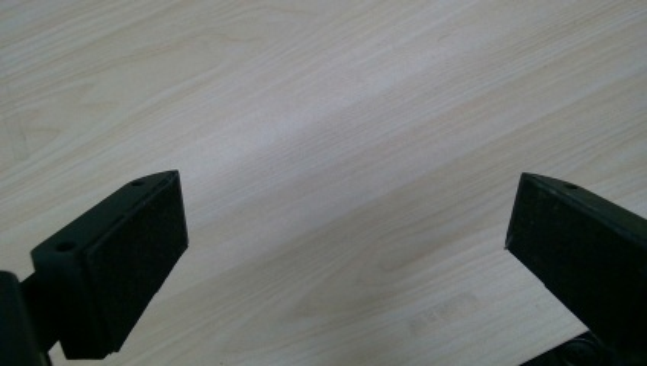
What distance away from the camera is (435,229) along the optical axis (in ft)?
0.61

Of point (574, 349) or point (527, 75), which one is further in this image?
point (527, 75)

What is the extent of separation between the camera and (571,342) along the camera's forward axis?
0.17 meters

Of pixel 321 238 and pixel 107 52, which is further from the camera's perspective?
pixel 107 52

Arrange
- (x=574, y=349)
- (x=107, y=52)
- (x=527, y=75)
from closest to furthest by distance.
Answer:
(x=574, y=349), (x=527, y=75), (x=107, y=52)

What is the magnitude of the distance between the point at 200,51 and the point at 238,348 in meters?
0.19

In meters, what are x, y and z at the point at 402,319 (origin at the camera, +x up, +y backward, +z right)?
(-0.073, -0.177, 0.042)

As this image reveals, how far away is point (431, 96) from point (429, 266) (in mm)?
102

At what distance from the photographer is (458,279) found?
17.9 centimetres

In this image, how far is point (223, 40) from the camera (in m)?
0.22

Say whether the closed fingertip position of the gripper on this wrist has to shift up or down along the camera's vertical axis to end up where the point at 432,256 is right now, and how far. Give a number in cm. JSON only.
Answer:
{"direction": "down", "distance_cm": 3.9}

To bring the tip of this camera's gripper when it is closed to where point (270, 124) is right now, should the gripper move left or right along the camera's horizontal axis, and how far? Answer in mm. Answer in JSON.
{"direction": "left", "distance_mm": 43}

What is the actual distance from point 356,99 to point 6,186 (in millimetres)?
229

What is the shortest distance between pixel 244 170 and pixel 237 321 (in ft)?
0.28

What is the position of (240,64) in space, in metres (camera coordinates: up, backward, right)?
(0.078, -0.218, -0.055)

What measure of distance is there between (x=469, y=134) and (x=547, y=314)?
10.5 centimetres

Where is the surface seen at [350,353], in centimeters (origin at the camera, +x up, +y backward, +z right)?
(-9.0, -17.5, 1.4)

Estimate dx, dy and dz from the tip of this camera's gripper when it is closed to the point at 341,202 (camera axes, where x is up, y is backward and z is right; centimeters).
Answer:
(-0.9, -8.2, 0.0)

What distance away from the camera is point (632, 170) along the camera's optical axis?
18.5cm

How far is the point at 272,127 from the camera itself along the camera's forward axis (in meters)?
0.21

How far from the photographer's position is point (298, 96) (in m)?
0.21

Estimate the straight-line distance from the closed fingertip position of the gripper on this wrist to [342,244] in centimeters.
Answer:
8.3

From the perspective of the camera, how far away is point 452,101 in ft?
0.66

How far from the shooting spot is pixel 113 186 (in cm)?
20.5

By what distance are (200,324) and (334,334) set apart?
0.07 m

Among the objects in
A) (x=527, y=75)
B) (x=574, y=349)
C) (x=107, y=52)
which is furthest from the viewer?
(x=107, y=52)

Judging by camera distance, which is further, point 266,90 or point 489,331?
point 266,90
